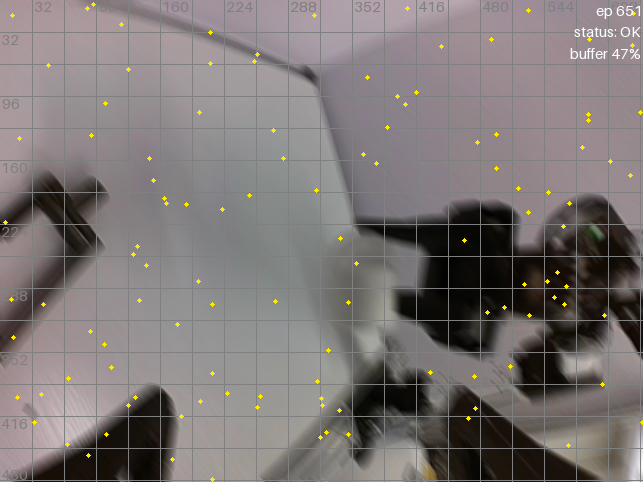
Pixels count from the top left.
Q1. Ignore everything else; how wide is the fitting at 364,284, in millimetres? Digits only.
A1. 35

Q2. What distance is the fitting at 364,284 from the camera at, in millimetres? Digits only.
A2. 162

